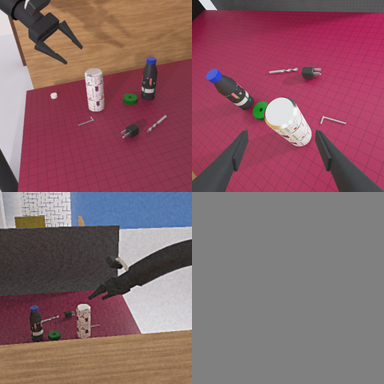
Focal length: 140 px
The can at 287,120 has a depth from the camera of 0.195 metres.
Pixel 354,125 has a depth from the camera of 0.293 metres.
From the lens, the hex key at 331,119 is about 0.309 metres away.
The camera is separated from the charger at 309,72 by 0.359 metres.
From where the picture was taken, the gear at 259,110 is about 0.364 metres away.
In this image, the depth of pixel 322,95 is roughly 0.347 metres.
